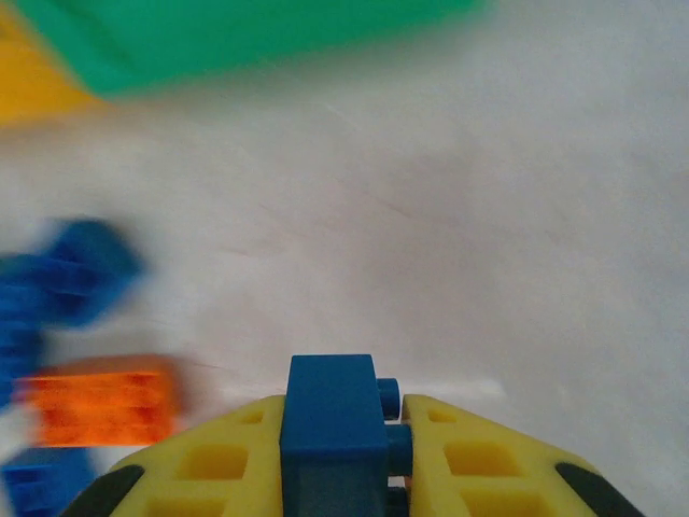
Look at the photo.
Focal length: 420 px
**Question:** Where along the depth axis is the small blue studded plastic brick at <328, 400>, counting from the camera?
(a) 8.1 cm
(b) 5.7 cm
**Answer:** (a)

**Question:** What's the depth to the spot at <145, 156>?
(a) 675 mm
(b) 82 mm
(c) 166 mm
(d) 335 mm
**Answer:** (c)

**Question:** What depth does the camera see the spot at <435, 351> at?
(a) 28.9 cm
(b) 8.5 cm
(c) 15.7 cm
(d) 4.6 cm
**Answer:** (c)

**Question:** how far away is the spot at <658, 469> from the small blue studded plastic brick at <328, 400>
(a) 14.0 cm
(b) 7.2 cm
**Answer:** (a)

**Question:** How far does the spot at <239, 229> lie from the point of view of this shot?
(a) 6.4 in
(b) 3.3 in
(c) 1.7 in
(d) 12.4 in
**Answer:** (a)

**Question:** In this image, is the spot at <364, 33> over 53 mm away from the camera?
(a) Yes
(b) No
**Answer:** (a)

